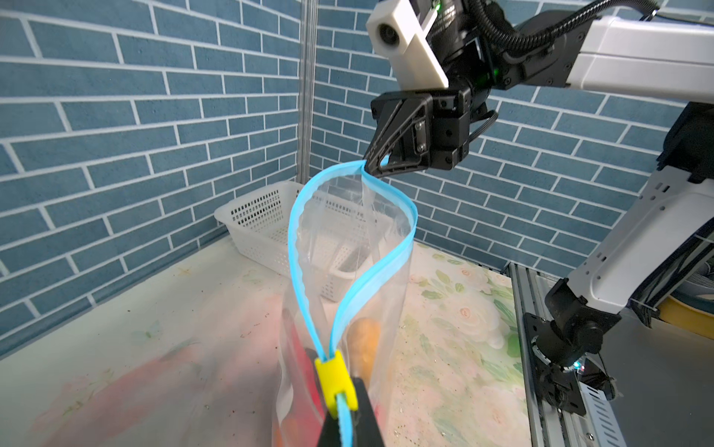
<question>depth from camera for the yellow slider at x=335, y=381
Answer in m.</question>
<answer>Approx. 0.078 metres</answer>
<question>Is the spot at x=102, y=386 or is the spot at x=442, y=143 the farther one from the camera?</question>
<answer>The spot at x=102, y=386</answer>
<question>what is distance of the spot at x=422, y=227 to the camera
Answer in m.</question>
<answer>Approx. 0.826 metres</answer>
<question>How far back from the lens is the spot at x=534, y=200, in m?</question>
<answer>Approx. 0.659 metres</answer>
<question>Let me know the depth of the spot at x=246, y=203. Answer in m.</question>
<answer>Approx. 0.597 metres</answer>
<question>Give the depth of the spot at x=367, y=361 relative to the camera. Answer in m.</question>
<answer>Approx. 0.111 metres</answer>
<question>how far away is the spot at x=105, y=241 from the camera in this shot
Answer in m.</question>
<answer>Approx. 0.438 metres</answer>
